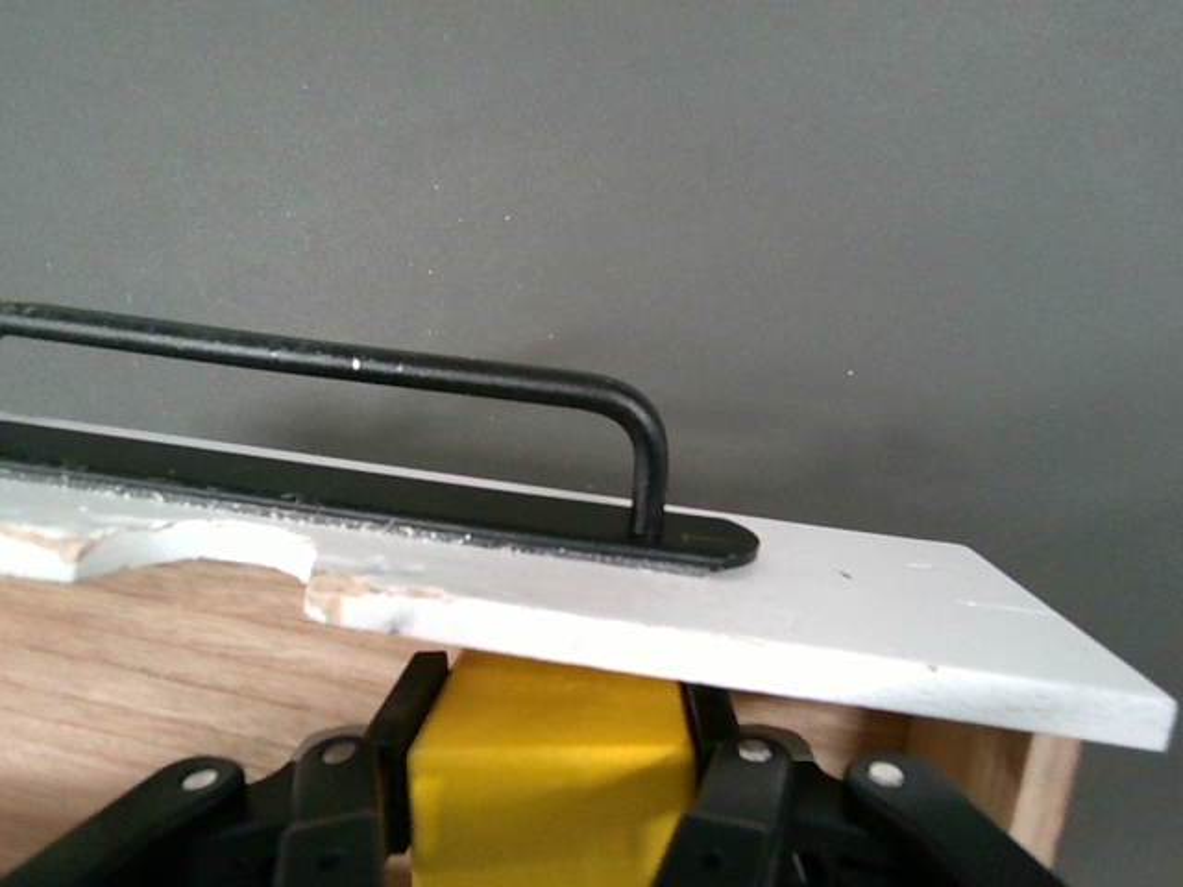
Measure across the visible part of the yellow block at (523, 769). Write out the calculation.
Real span ≈ 4.7 cm
Edge pixels: (409, 769), (692, 769)
Span in the image = 692 − 409 = 283 px
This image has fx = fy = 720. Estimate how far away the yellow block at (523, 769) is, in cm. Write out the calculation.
Depth = focal length × real span ÷ span in the image = 720 × 4.7 ÷ 283 = 12.0 cm
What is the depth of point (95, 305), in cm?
30.3
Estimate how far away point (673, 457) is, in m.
0.300
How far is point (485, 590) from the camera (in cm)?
12.0
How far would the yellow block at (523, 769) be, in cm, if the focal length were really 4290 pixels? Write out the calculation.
Depth = focal length × real span ÷ span in the image = 4290 × 4.7 ÷ 283 = 71.2 cm
